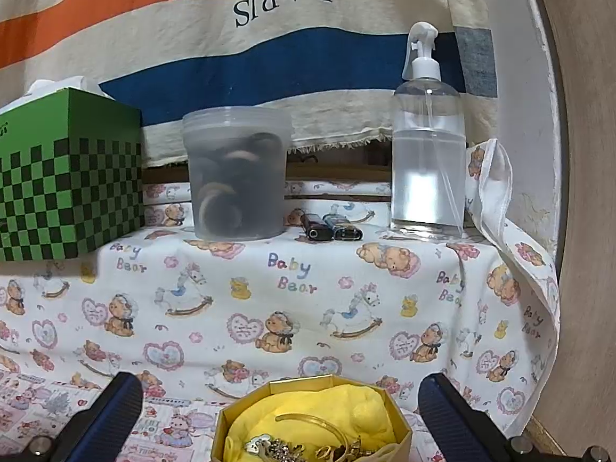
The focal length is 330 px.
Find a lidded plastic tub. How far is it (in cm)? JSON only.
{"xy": [236, 171], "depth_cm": 23.5}
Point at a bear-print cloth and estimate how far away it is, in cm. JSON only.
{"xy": [284, 294], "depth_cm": 23.8}
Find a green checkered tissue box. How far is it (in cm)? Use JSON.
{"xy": [50, 177], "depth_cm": 19.1}
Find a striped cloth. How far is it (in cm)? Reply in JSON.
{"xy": [178, 17], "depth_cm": 24.3}
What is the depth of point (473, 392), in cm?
26.7
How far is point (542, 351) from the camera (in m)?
0.23
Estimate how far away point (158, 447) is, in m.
0.21
